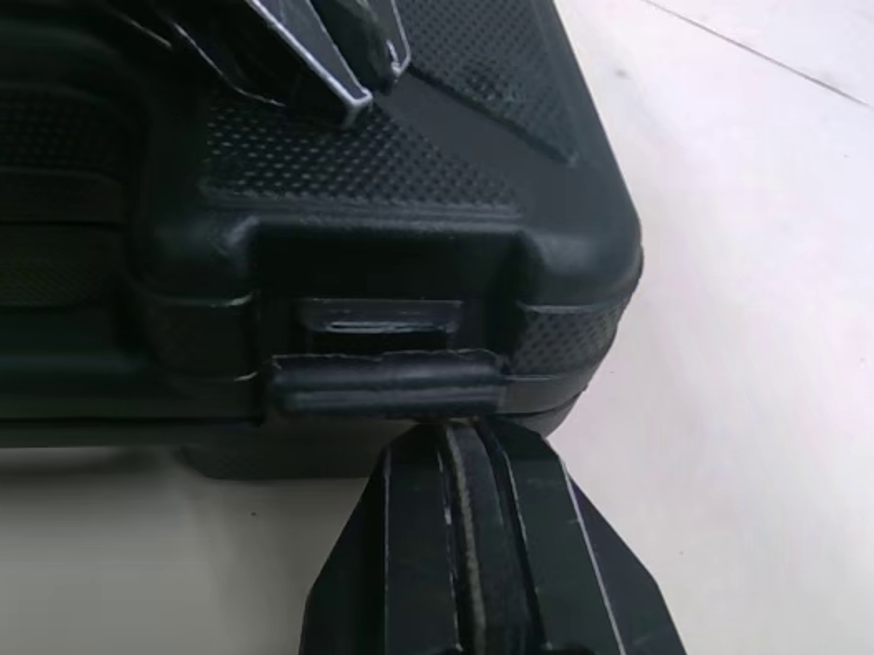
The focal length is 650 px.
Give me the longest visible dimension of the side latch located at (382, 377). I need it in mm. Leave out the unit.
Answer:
28
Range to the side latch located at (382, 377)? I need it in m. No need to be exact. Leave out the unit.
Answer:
0.08
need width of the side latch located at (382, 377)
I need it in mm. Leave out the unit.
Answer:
14
